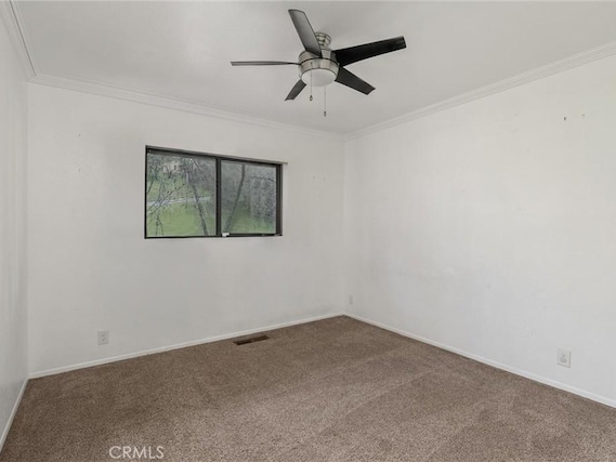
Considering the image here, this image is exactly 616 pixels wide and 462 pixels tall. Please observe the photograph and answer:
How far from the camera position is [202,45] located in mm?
2293

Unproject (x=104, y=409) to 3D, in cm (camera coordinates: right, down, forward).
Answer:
(-134, 118, 228)

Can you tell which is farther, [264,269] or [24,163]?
[264,269]

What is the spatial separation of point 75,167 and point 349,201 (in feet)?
9.91

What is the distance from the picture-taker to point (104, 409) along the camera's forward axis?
228cm

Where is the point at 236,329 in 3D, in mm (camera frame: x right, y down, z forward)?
(-780, 1078, 3769)

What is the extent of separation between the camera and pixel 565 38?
2203 millimetres

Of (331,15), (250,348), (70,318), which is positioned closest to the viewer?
(331,15)

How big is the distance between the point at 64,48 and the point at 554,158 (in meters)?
3.62

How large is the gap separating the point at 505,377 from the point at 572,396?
44cm

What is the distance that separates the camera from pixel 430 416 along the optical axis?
220cm

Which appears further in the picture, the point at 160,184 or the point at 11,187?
the point at 160,184

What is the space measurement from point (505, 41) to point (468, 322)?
7.62 feet

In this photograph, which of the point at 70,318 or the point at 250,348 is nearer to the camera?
the point at 70,318

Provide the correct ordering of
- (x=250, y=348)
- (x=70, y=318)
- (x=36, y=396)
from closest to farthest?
(x=36, y=396) < (x=70, y=318) < (x=250, y=348)

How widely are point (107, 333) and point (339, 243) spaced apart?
2.80 meters

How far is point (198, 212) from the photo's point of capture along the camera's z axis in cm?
360

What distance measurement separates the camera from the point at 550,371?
2.63 metres

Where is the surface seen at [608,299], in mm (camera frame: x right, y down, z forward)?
(2083, 472, 2351)

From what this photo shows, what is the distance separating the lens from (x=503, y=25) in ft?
6.80

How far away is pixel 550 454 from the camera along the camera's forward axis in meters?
1.83

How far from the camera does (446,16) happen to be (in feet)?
6.53

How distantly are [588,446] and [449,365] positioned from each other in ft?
3.72
